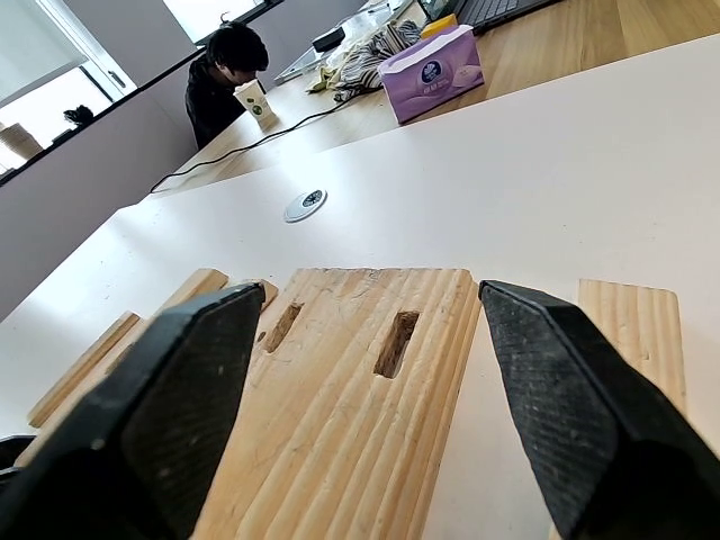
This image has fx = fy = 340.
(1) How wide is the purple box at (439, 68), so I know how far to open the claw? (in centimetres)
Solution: Looks like 8.1 centimetres.
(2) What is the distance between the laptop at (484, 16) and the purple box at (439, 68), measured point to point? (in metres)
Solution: Looks like 0.255 metres.
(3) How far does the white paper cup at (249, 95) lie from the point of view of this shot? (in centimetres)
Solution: The depth is 91.3 centimetres.
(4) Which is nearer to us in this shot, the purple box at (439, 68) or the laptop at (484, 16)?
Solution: The purple box is nearer the lens.
